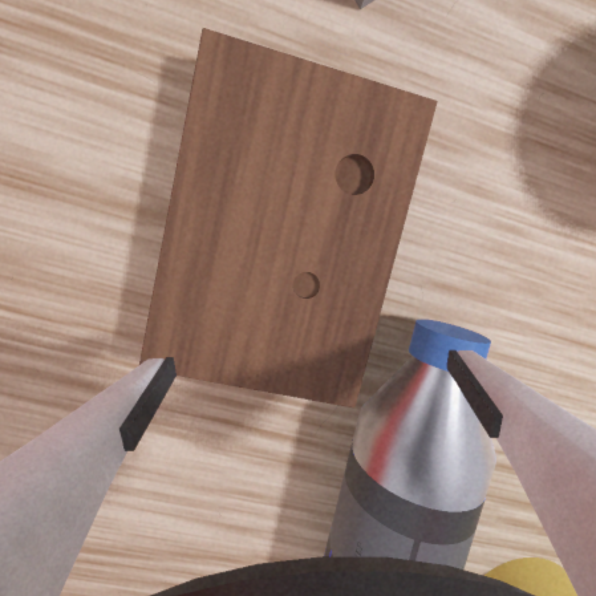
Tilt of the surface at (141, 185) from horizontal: 0°
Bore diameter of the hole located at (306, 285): 10 mm
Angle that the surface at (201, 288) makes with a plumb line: 90°
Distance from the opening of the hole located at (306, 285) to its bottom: 3 mm
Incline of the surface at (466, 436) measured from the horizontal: 30°
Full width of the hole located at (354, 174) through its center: 15 mm
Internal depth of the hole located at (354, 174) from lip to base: 6 mm
